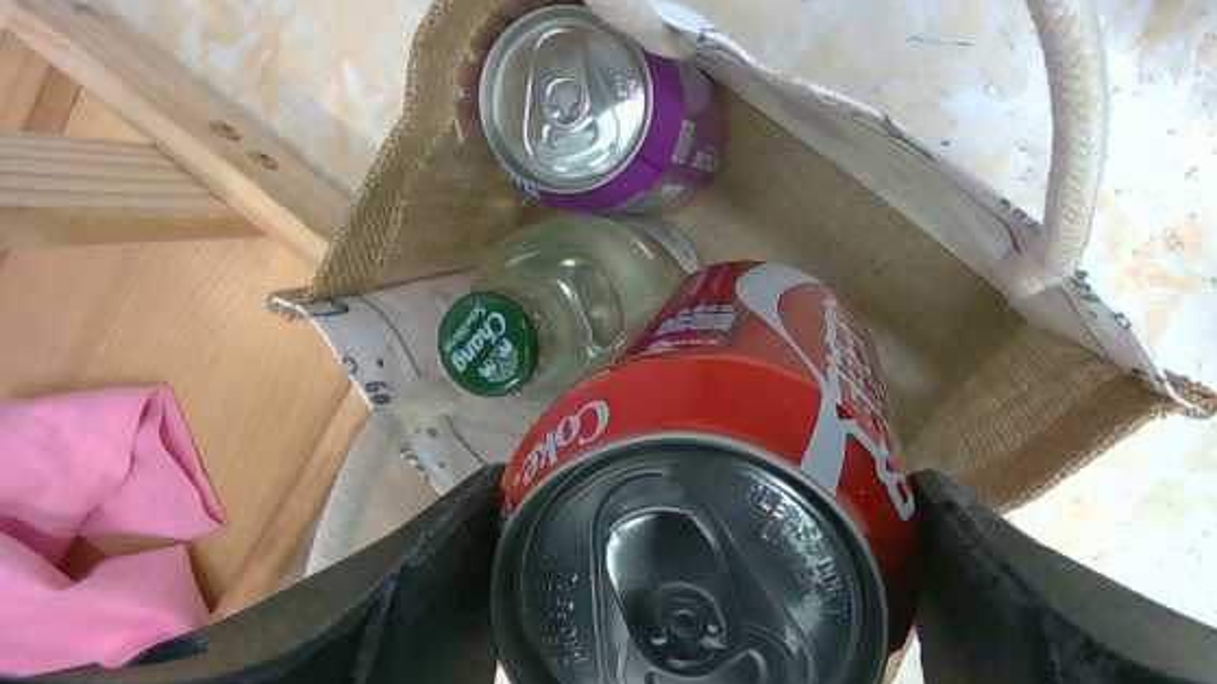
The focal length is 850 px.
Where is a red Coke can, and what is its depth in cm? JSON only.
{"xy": [708, 589], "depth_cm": 11.4}
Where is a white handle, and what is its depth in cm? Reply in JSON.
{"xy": [1072, 153], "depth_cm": 15.6}
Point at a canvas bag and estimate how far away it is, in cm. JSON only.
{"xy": [1013, 391], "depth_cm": 27.2}
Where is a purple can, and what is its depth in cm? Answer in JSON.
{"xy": [597, 125], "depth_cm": 25.1}
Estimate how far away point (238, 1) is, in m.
0.386
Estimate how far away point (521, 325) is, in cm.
21.0
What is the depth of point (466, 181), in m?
0.288
